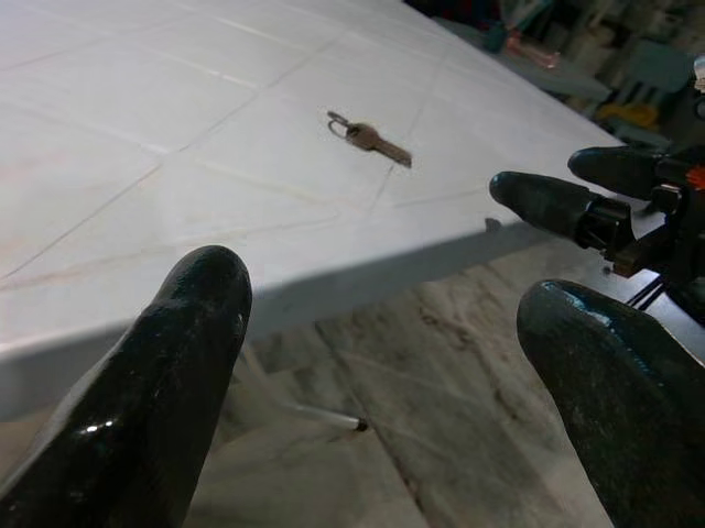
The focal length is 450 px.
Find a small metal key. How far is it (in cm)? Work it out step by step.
Pixel: (360, 134)
Edge pixels: (331, 120), (411, 159)
Size in the image = sqrt((411 - 331)**2 + (159 - 120)**2) = 89 px
Real size ~ 5.9 cm
Distance from the camera = focal length * real size / size in the image = 450 * 5.9 / 89 = 29.8 cm
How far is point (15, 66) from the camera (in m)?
0.23
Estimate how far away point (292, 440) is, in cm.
85.8
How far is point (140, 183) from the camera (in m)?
0.20
